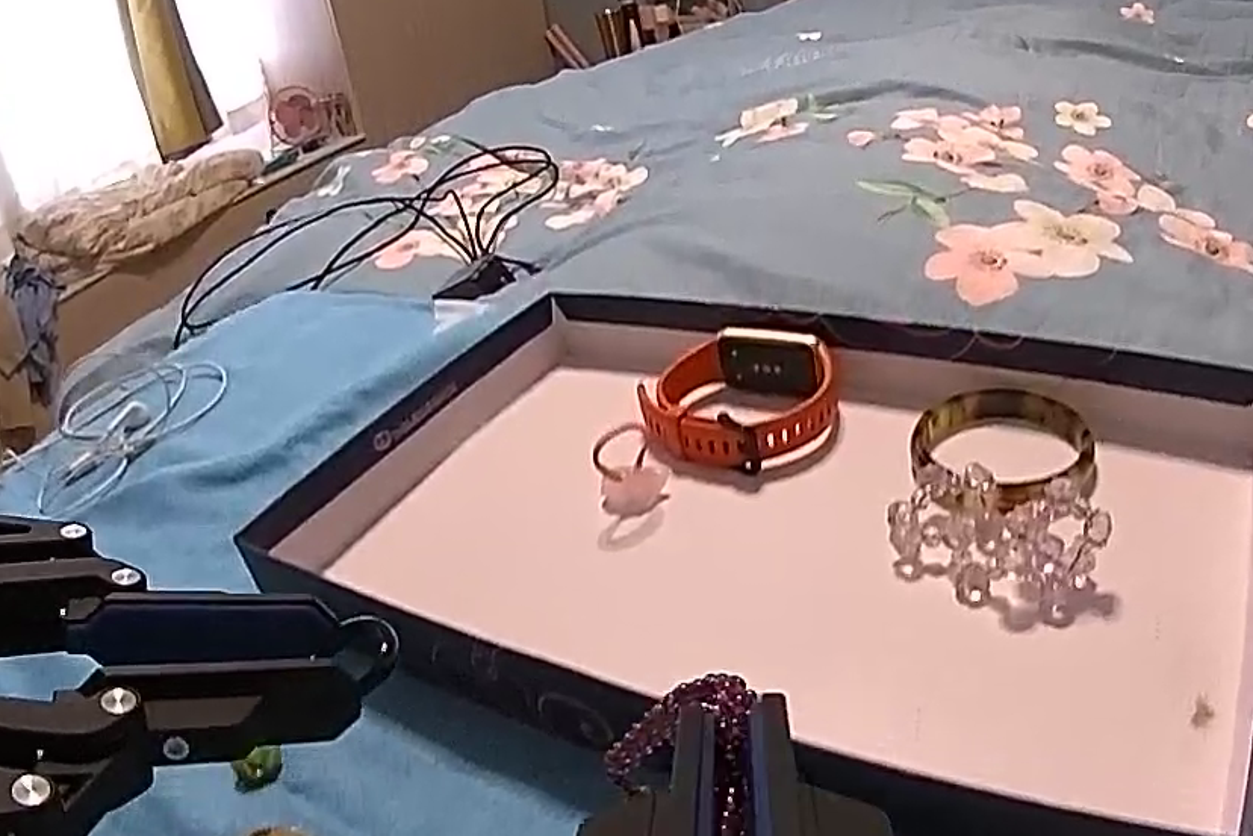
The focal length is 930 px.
Any idea how wide the orange watch is? -> ~7.1 centimeters
Say the depth of the orange watch. -> ~35.3 centimeters
